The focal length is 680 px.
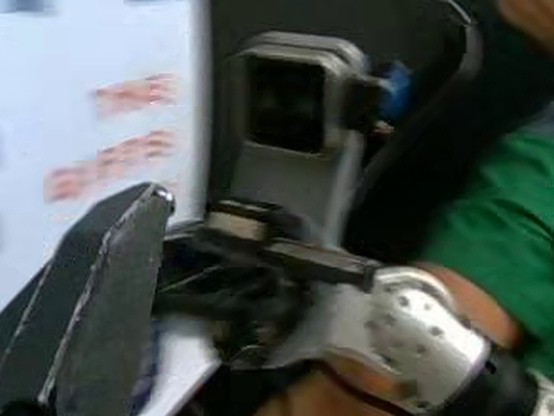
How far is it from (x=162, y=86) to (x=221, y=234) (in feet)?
0.20

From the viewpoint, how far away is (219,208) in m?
0.25

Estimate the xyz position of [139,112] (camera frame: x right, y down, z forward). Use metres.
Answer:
(-0.040, -0.028, 0.198)

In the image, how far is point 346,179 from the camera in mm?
286

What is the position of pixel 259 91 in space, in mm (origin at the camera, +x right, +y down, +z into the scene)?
(-7, -48, 276)

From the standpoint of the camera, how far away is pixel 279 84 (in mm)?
272

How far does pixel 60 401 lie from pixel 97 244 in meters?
0.02

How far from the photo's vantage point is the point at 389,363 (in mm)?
331

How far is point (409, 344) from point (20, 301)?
26.5 cm

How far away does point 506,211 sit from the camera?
0.77m

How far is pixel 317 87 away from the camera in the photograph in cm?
26.8

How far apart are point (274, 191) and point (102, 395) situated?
8.06 inches

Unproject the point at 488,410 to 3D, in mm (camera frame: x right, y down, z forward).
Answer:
(99, 93, 322)

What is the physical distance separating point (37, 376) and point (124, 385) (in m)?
0.02

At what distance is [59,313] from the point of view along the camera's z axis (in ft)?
0.26

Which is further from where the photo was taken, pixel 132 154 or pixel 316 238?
pixel 316 238

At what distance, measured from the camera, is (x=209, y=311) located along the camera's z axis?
0.23 m

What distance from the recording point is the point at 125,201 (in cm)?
10.0
